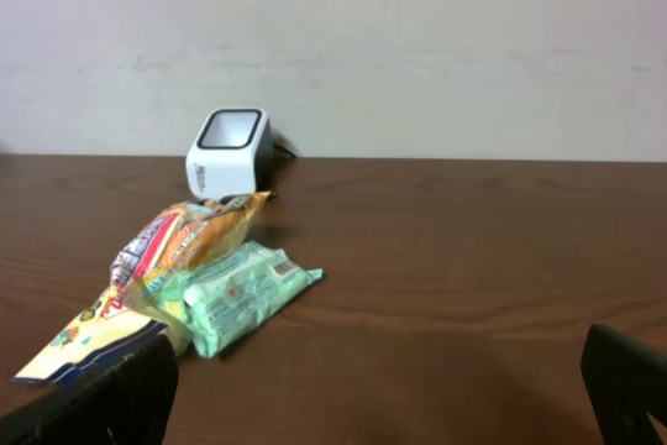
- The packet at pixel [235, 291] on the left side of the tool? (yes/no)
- yes
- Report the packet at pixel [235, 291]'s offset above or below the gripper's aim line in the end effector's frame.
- down by 10.8 cm
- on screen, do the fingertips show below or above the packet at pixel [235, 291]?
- below
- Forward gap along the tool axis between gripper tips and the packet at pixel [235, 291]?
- ~18.9 cm
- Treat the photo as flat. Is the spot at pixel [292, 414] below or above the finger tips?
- below
